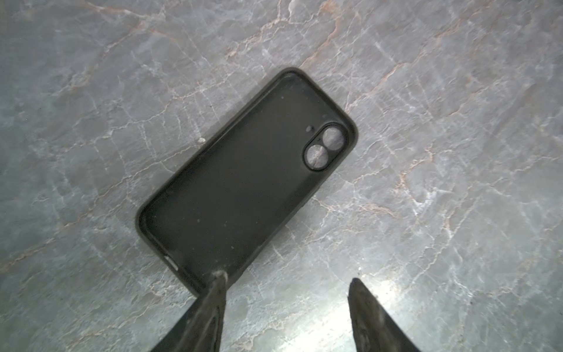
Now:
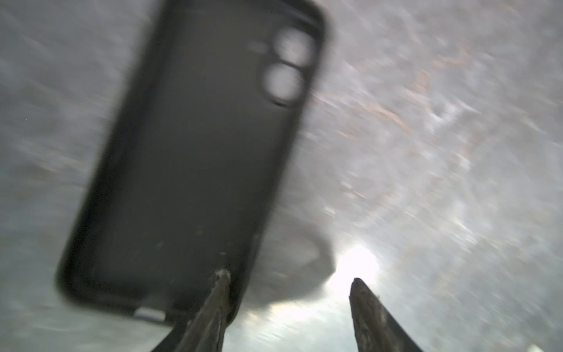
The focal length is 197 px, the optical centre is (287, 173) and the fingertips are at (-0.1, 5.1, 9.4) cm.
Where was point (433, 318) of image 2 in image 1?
out of view
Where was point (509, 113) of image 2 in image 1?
[476, 187]
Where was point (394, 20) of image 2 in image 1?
[374, 144]
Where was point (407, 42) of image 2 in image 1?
[385, 155]
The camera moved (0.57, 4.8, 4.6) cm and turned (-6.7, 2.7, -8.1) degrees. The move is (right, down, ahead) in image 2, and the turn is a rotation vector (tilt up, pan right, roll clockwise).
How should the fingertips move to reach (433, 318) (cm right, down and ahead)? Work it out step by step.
Match in image 1: out of view, so can't triangulate
Estimated depth ≈ 12.0 cm
Right of the camera ≈ 8.9 cm
Down from the camera ≈ 8.3 cm
From the fingertips = (right, down, depth) − fingertips = (8.9, 8.3, 12.0) − (-0.1, 5.1, 9.4) = (9.0, 3.2, 2.6) cm
Would closing now pinch that exact spot? no
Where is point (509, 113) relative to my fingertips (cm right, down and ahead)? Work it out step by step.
Match in image 1: (476, 187)
Lens distortion: small
Corrected for the turn = (476, 187) rotated by (6.7, -2.7, 8.1) degrees = (455, 188)
Disparity in y = 188 − 113 = 75 px
Pixels from centre = 188 − 173 = 15 px
Depth = (focal length × move down − pixels from centre × move ahead) ÷ disparity = (197 × 4.8 − 15 × 4.6) ÷ 75 = (945.6 − 69) ÷ 75 = 876.6 ÷ 75 = 11.7 cm
Right of the camera ≈ 13.2 cm
Down from the camera ≈ -3.4 cm
From the fingertips = (right, down, depth) − fingertips = (13.2, -3.4, 11.7) − (-0.1, 5.1, 9.4) = (13.3, -8.5, 2.3) cm
Would closing now pinch that exact spot? no
